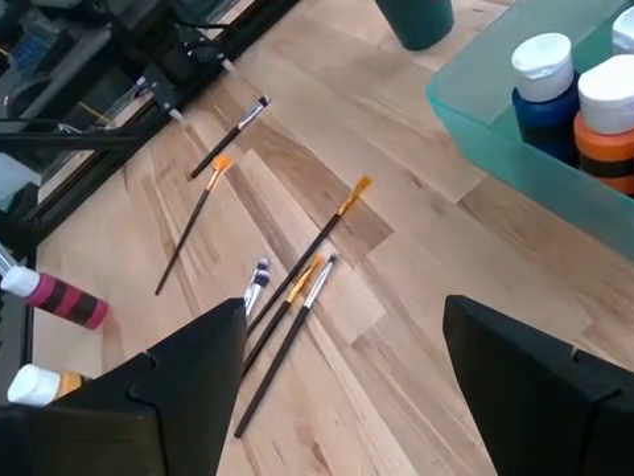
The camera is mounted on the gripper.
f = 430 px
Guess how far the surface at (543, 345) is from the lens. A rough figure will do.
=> 0.08 m
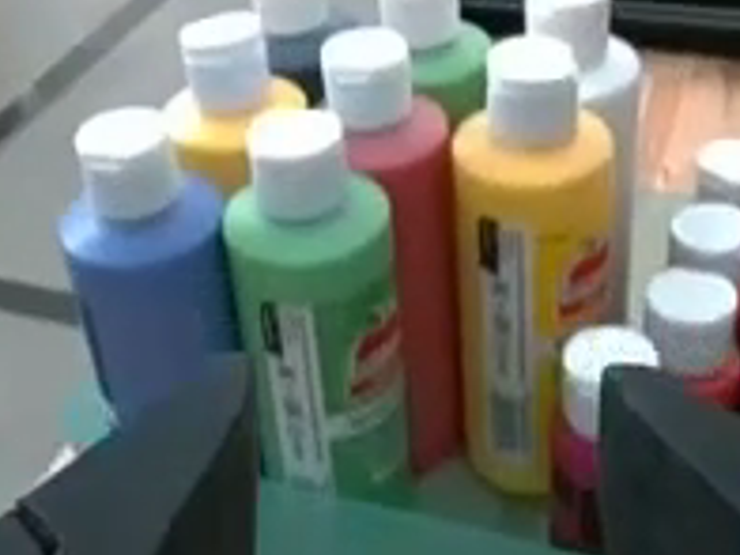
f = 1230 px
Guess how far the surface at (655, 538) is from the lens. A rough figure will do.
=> 0.09 m
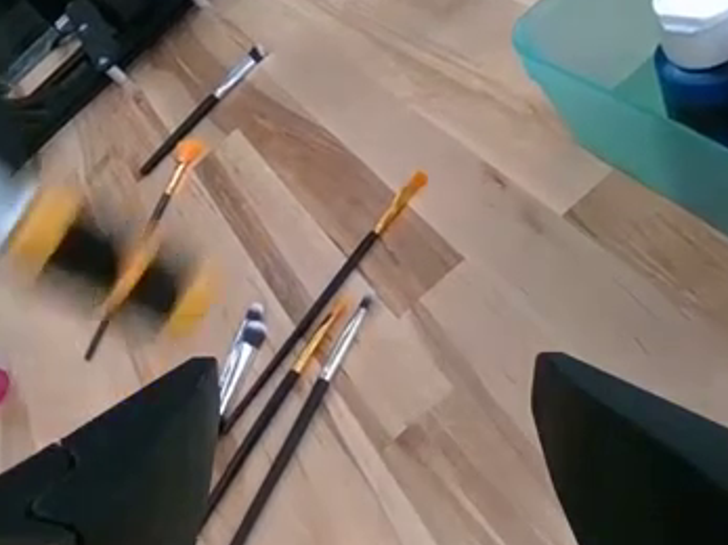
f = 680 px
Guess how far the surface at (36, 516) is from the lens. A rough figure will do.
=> 0.06 m
